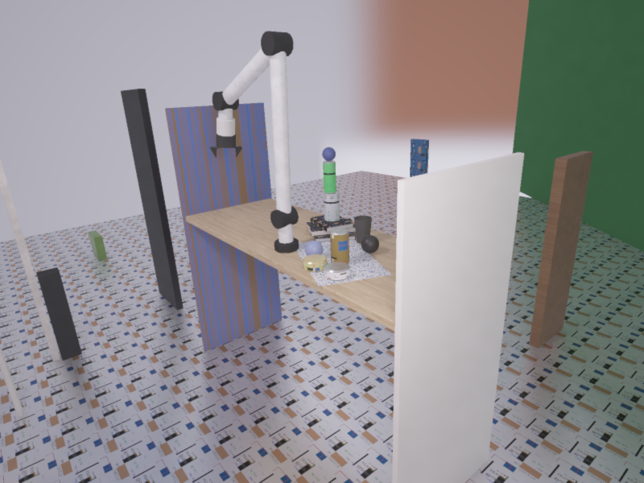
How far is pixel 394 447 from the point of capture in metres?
1.224

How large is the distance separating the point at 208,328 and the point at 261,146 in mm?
1096

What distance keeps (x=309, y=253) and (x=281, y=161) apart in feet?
1.143

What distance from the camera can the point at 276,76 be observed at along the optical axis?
140.0 cm

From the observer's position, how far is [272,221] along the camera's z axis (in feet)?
5.277

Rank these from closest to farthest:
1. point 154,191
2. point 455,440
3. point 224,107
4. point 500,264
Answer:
1. point 500,264
2. point 455,440
3. point 224,107
4. point 154,191

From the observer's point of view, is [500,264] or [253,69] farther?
[253,69]

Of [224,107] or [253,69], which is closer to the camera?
[253,69]

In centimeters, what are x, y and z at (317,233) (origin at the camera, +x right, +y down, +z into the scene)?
(-1.9, -3.2, 175.2)

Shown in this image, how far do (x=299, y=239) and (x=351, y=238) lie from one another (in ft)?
0.713

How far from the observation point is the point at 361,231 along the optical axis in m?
1.656

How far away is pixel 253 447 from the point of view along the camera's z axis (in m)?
1.771

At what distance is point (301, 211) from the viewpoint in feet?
7.161

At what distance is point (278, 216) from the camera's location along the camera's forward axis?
156.8cm

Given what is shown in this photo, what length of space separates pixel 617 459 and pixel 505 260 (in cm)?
101.6

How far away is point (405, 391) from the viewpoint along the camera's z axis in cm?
116.2

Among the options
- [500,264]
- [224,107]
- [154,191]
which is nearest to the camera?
[500,264]

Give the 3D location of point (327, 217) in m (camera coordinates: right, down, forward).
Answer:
(0.022, -0.102, 1.792)

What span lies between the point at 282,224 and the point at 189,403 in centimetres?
109.7

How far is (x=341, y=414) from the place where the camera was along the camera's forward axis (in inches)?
76.14

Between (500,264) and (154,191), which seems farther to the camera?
(154,191)

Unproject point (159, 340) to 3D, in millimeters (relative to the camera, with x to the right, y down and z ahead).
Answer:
(-1006, 612, 2596)

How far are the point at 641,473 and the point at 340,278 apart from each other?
54.58 inches
